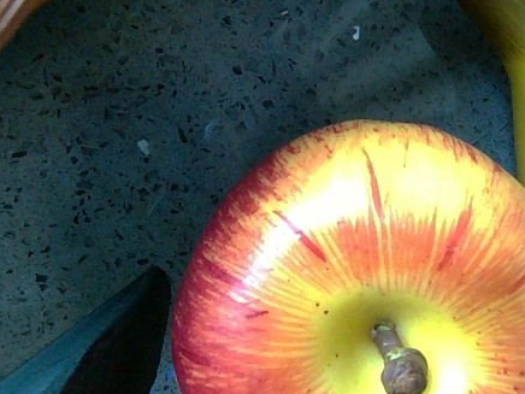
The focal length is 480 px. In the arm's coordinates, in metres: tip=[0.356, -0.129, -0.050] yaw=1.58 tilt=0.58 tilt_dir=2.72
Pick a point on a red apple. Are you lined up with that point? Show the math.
Red apple: at (369, 224)
Where the gripper would land: (357, 284)
Offset right in the image ≈ -0.011 m (as if seen from straight overhead; perspective puts the point's pixel right of the landing spot)
Offset up in the image ≈ 0.015 m
Image right, in the arm's axes = (cos(yaw), sin(yaw)) = (cos(1.58), sin(1.58)) = (-0.009, 1.000)
Image up, in the arm's axes = (-sin(yaw), cos(yaw)) = (-1.000, -0.009)
Move = offset right * image right + offset up * image up = -0.011 * (-0.009, 1.000) + 0.015 * (-1.000, -0.009) = (-0.015, -0.011) m
Goal = tip + move = (0.356, -0.129) + (-0.015, -0.011) = (0.341, -0.140) m
Distance to move = sqrt((-0.015)^2 + (-0.011)^2) = 0.019 m
Lined up (within 0.02 m)? 0.019 < 0.02, so yes
